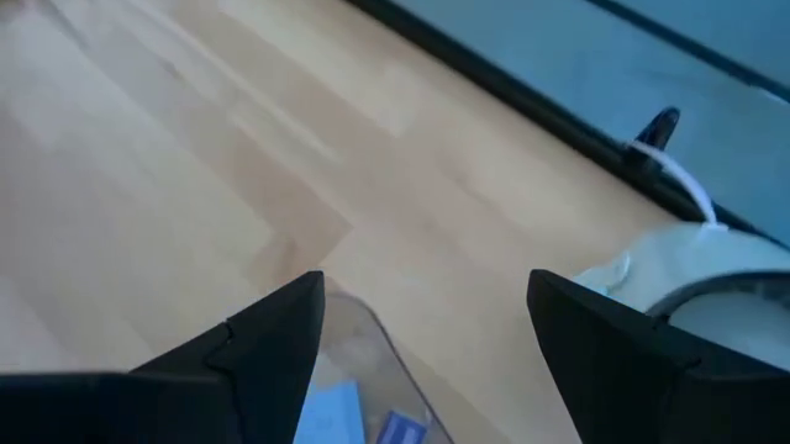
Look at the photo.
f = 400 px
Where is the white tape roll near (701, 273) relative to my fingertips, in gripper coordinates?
12.9 cm to the right; 3.0 cm down; 6.4 cm forward
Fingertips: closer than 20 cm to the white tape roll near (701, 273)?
Yes
